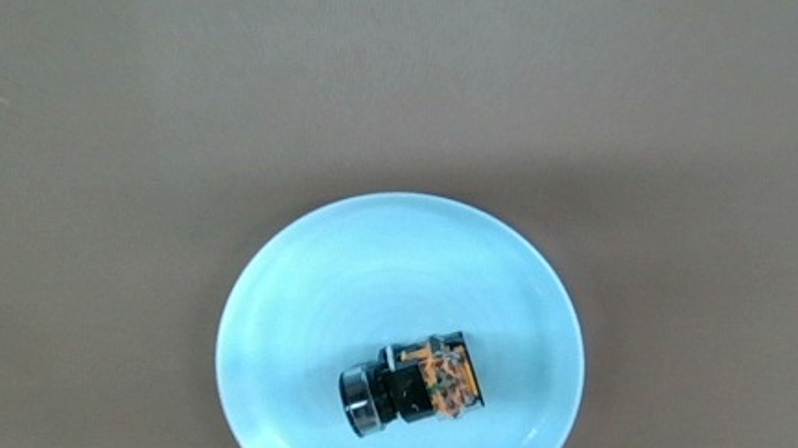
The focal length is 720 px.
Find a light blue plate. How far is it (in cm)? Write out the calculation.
Position in the image: (371, 271)
Edge pixels: (216, 363), (583, 363)
Span in pixels = 583 − 216 = 367 px
Physical span ≈ 18.4 cm
Distance = focal length × physical span / span in pixels = 720 × 18.4 / 367 = 36.1 cm
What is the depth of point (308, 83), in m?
0.331
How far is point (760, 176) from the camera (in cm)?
34.9
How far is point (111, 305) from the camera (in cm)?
36.2
